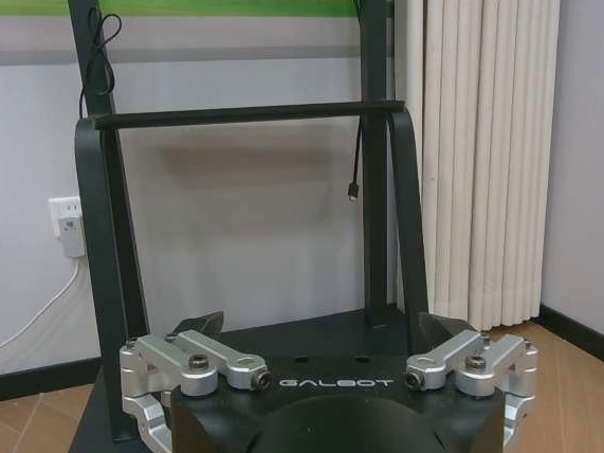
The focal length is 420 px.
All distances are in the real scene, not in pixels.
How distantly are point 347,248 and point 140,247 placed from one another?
1.634 feet

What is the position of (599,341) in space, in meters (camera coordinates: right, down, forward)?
(0.688, 0.266, 0.948)

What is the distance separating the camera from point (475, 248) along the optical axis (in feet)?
3.229

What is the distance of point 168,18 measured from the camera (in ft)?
2.709

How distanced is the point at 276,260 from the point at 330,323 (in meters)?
0.201

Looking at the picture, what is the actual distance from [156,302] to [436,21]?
0.862 m

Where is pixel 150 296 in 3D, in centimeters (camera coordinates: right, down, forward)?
(-34.9, 16.3, 95.4)

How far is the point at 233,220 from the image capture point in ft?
3.164

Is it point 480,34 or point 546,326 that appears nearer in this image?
point 480,34

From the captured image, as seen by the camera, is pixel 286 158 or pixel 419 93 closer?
pixel 419 93

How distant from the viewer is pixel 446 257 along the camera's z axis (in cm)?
95.9

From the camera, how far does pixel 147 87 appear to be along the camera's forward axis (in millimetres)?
847

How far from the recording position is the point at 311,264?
1.046 metres

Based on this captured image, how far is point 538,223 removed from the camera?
1018 mm

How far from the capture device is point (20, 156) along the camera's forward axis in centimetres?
81.3

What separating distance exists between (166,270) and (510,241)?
0.822 m

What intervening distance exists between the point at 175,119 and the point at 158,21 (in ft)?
1.175

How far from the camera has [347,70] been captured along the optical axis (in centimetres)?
95.2

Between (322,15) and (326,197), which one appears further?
(326,197)

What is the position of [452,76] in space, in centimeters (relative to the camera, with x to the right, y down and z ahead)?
(31.6, -31.4, 86.5)

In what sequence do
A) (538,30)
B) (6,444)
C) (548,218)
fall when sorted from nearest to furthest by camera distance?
(6,444) < (538,30) < (548,218)

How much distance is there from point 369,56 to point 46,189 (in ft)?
2.319

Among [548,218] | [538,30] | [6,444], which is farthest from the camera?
[548,218]
